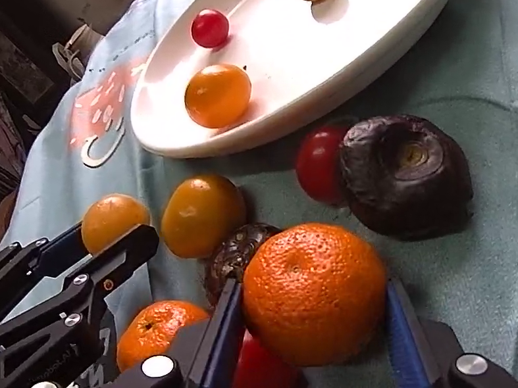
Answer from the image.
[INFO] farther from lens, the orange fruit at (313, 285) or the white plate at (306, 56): the white plate
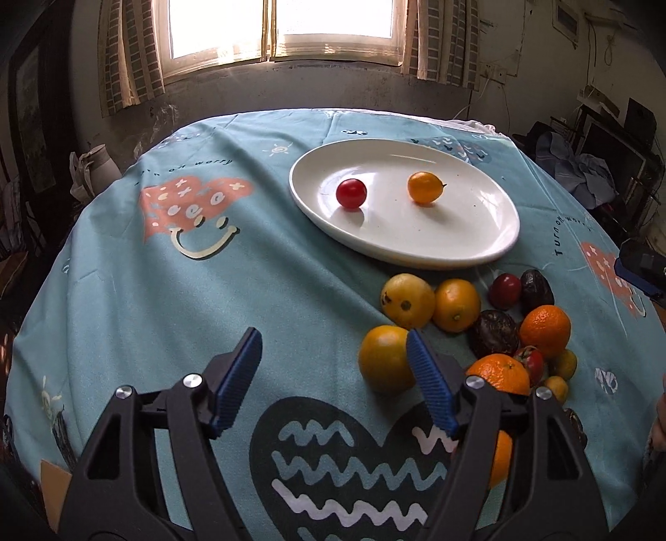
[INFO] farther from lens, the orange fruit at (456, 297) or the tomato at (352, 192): the tomato
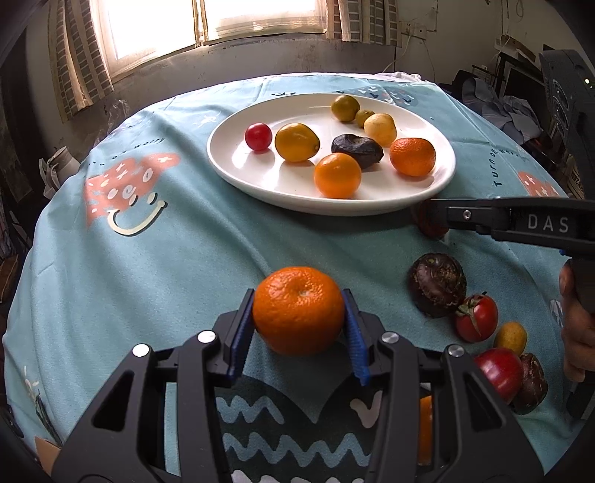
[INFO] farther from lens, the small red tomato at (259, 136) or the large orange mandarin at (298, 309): the small red tomato
